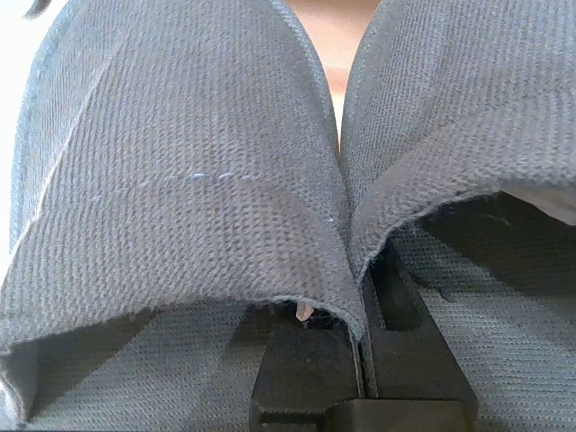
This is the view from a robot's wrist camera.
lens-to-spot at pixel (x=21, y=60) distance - 21.7 inches
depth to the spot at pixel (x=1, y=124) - 21.8 inches
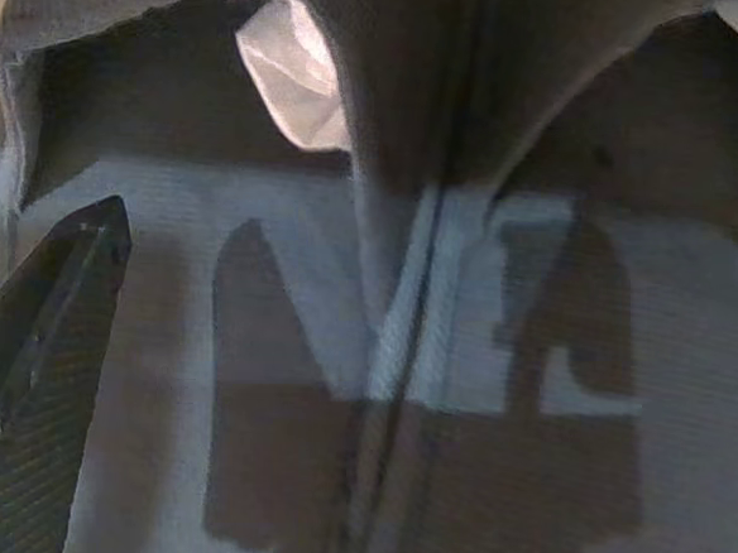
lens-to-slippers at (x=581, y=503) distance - 6.3 inches
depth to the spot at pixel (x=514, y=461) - 6.3 inches
